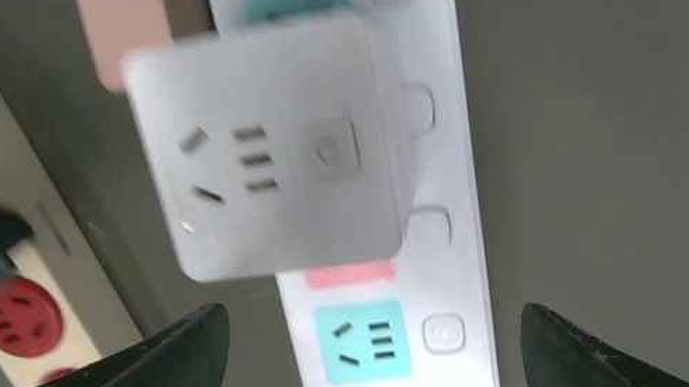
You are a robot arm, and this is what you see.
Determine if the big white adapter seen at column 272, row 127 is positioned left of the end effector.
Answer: yes
